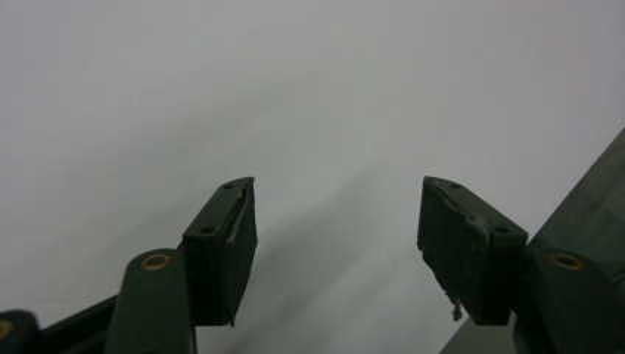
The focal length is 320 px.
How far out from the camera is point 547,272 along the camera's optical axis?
0.061 m

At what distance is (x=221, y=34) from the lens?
174 millimetres

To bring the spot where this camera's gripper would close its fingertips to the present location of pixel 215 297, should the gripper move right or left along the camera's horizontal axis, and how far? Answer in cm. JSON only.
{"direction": "left", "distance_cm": 3.1}

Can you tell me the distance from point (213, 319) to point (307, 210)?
0.072 m

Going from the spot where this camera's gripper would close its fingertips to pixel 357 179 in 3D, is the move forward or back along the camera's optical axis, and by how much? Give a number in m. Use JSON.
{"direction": "forward", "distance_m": 0.035}

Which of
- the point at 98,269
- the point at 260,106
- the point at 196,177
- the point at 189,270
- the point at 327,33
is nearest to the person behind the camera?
the point at 189,270

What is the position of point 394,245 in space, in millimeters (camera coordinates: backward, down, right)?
(-137, 29, 35)

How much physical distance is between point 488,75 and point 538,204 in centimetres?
8.3

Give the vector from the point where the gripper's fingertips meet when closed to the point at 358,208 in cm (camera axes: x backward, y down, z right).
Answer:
(-2.9, 0.6, 1.1)

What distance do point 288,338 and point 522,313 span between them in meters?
0.078

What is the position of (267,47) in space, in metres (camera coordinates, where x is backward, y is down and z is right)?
(-0.175, -0.071, -0.025)

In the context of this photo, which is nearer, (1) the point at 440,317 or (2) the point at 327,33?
(1) the point at 440,317

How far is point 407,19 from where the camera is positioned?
206mm

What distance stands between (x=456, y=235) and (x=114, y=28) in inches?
7.30

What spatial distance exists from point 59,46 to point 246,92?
3.62 inches

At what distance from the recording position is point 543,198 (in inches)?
6.36

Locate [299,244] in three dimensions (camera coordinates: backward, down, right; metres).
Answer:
(-0.131, 0.027, -0.005)

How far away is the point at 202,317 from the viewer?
0.233 ft

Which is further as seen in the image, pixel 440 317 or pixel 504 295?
pixel 440 317

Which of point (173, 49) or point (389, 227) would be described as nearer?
point (389, 227)

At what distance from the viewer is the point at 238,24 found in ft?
0.590

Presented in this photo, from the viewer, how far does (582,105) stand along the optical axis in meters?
0.197

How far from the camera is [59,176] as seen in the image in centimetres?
12.7

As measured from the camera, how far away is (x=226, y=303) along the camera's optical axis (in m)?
0.070

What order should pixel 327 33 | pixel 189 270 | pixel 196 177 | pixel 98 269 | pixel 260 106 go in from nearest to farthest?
pixel 189 270 < pixel 98 269 < pixel 196 177 < pixel 260 106 < pixel 327 33

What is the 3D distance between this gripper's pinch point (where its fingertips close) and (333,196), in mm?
29

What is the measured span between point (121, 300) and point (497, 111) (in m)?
0.198
